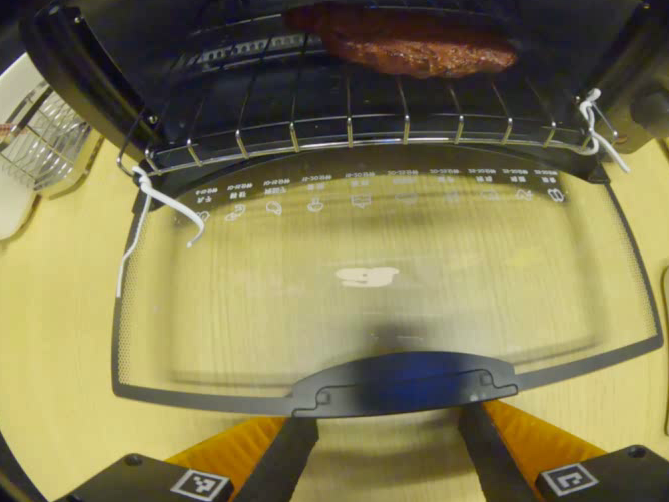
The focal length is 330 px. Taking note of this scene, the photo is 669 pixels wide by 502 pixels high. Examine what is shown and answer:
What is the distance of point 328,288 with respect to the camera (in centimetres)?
16.3

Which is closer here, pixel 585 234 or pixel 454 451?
pixel 454 451

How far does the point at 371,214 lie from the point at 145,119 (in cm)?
14.2

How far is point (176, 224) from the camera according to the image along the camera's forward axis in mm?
188

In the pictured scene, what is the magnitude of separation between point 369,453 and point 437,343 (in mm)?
74

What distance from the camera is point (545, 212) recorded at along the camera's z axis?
164 mm

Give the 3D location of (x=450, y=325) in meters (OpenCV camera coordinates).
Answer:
(0.057, 0.042, 0.148)

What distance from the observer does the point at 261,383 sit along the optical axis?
0.482ft

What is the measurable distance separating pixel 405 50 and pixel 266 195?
4.67 inches

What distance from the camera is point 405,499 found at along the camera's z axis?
0.381 ft

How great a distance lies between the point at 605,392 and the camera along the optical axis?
12.1cm

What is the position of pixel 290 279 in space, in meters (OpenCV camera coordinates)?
(-0.023, 0.017, 0.167)

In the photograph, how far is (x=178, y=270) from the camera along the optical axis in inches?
6.99

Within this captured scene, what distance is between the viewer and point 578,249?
0.15 meters

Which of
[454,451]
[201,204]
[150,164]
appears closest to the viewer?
[454,451]

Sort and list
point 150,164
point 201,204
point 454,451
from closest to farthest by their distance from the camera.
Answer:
point 454,451, point 150,164, point 201,204

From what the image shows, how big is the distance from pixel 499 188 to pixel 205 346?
19.8 centimetres

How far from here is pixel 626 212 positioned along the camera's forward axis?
15.6 centimetres

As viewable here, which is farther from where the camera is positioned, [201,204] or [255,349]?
[201,204]

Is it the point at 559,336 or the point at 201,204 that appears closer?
the point at 559,336

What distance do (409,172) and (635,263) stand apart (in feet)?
0.55

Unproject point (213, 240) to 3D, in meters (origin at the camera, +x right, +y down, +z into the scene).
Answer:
(-0.072, -0.007, 0.181)

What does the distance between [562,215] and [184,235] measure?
0.24m
